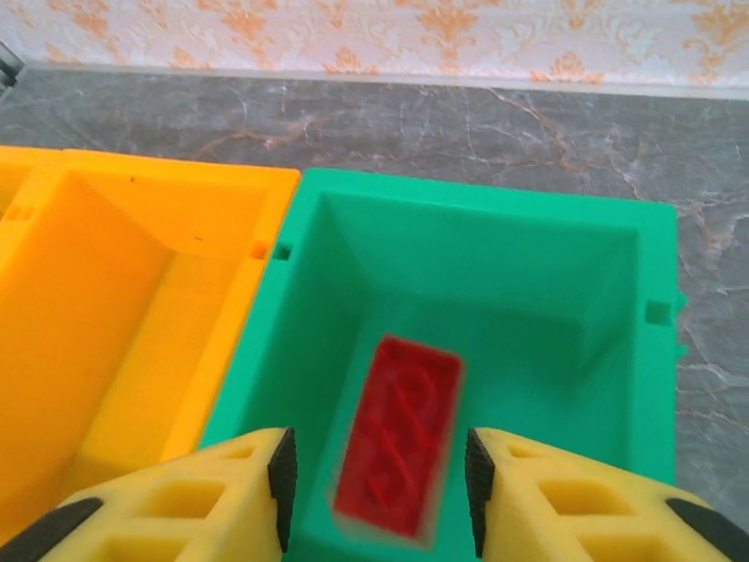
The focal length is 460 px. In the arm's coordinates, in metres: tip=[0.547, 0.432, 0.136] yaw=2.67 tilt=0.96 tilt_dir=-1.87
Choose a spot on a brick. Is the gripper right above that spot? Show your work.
Brick: at (398, 437)
Where the gripper would land: (434, 478)
Error right in the picture ≈ -0.012 m
Error up in the picture ≈ 0.014 m
Picture right, in the arm's axes = (cos(yaw), sin(yaw)) = (cos(2.67), sin(2.67)) = (-0.891, 0.454)
Picture up, in the arm's axes = (-sin(yaw), cos(yaw)) = (-0.454, -0.891)
Move = error right × picture right + error up × picture up = -0.012 × (-0.891, 0.454) + 0.014 × (-0.454, -0.891) = (0.004, -0.018) m
New position = tip + move = (0.547, 0.432) + (0.004, -0.018) = (0.551, 0.414) m
Length of the move = √(0.004² + (-0.018)²) = 0.018 m
Lined up (within 0.02 m)? 0.018 < 0.02, so yes
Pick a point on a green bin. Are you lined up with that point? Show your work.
Green bin: at (609, 251)
Where the gripper would land: (434, 478)
Error right in the picture ≈ 0.063 m
Error up in the picture ≈ 0.060 m
Picture right, in the arm's axes = (cos(yaw), sin(yaw)) = (cos(2.67), sin(2.67)) = (-0.891, 0.454)
Picture up, in the arm's axes = (-sin(yaw), cos(yaw)) = (-0.454, -0.891)
Move = error right × picture right + error up × picture up = 0.063 × (-0.891, 0.454) + 0.060 × (-0.454, -0.891) = (-0.083, -0.025) m
New position = tip + move = (0.547, 0.432) + (-0.083, -0.025) = (0.464, 0.407) m
Length of the move = √((-0.083)² + (-0.025)²) = 0.087 m
Lined up (within 0.02 m)? 0.087 ≥ 0.02, so no
